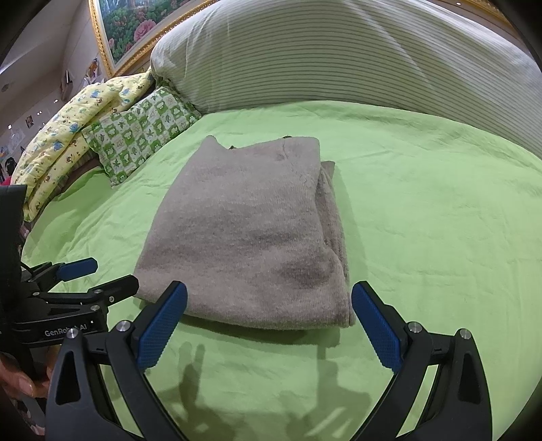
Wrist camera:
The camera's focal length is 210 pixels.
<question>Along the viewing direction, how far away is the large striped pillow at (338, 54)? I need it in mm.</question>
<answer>304</answer>
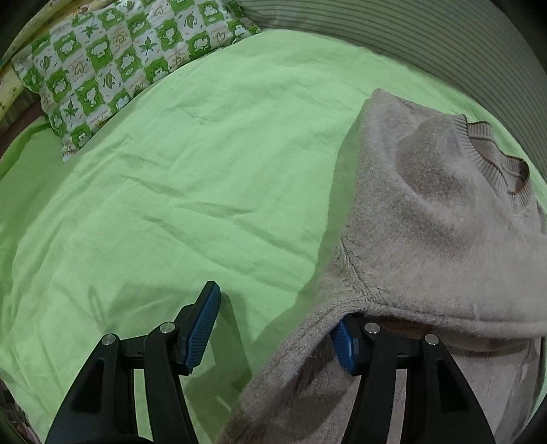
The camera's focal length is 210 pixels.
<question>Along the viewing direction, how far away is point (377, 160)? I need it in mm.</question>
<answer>127</answer>
